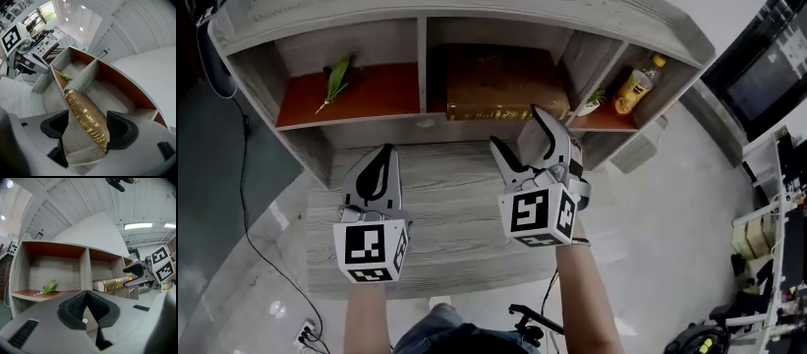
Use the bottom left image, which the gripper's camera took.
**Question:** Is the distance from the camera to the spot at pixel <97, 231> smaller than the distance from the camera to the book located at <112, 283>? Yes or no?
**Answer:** No

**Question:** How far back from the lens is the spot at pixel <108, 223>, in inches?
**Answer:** That's 33.5 in.

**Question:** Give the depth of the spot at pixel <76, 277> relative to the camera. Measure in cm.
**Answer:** Close to 30.5 cm.

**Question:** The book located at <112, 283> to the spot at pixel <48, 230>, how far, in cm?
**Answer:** They're about 232.2 cm apart.

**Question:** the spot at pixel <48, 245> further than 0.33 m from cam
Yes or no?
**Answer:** No

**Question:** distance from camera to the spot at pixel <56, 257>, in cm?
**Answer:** Around 28.2 cm.

